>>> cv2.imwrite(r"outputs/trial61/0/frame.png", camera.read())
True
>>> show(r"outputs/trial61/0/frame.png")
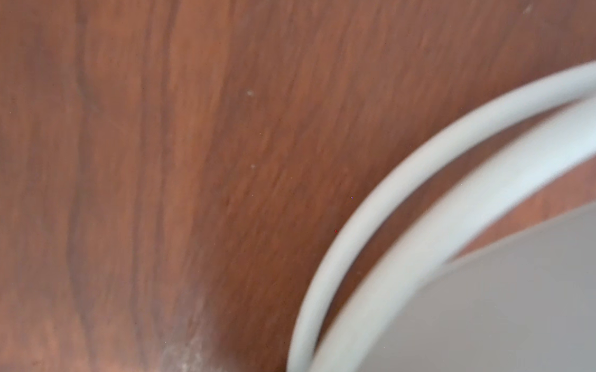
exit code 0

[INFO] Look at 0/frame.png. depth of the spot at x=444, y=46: 8.2 cm
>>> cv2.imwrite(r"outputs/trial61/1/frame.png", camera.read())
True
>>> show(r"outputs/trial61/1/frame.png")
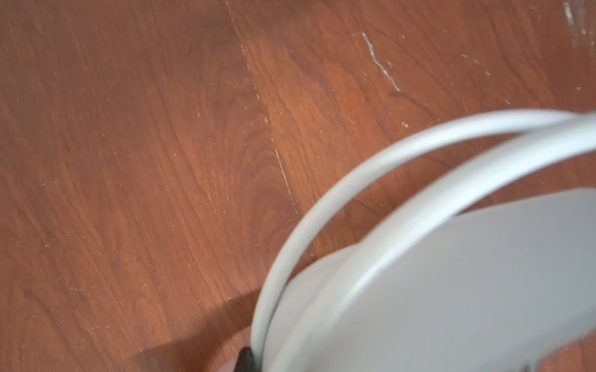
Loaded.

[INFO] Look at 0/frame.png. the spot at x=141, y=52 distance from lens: 8.2 cm
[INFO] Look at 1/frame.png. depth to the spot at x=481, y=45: 24.3 cm
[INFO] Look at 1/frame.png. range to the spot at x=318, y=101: 23.4 cm
